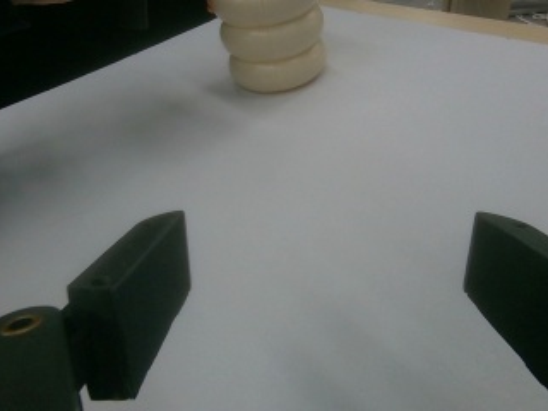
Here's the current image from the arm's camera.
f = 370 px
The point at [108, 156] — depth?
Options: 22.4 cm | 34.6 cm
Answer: 34.6 cm
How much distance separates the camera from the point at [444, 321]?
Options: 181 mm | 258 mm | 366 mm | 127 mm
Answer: 181 mm
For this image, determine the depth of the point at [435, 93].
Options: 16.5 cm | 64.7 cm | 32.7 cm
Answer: 32.7 cm
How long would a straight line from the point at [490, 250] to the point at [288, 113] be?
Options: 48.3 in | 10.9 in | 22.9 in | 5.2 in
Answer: 10.9 in
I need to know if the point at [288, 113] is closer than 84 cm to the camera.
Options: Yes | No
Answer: Yes
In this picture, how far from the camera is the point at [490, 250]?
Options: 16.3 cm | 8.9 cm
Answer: 8.9 cm
